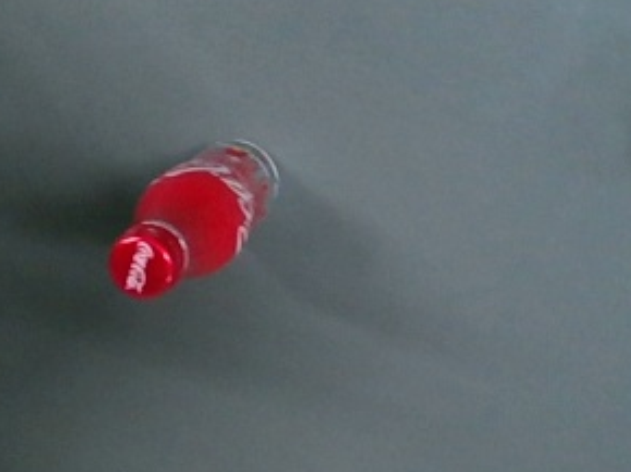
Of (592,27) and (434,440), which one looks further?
(434,440)

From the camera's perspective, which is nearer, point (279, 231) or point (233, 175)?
point (233, 175)

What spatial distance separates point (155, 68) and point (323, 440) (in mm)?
256

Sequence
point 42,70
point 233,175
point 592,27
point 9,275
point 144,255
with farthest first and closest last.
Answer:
point 9,275 → point 42,70 → point 592,27 → point 233,175 → point 144,255

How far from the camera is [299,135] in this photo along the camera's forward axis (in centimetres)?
49.8

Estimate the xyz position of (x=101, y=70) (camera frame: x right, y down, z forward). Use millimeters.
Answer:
(-128, -99, 501)

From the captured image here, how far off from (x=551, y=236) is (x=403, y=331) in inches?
4.12

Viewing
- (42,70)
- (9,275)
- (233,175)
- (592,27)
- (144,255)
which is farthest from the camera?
(9,275)

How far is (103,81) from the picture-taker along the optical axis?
1.647ft

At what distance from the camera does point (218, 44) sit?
490 mm

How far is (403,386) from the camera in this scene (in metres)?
0.527

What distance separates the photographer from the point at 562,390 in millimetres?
517

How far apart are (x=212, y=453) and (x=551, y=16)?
341mm

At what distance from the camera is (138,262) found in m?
0.322

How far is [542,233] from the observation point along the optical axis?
0.496m

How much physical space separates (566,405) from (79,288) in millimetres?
316

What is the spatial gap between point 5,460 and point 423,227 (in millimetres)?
331

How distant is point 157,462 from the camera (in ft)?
1.830

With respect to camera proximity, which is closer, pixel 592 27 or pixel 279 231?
pixel 592 27

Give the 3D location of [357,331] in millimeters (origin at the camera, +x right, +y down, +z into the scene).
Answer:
(26, 60, 522)

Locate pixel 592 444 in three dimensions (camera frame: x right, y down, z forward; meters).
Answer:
(0.172, 0.130, 0.523)

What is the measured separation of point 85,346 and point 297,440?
15.2 cm

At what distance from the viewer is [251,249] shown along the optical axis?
0.516 m
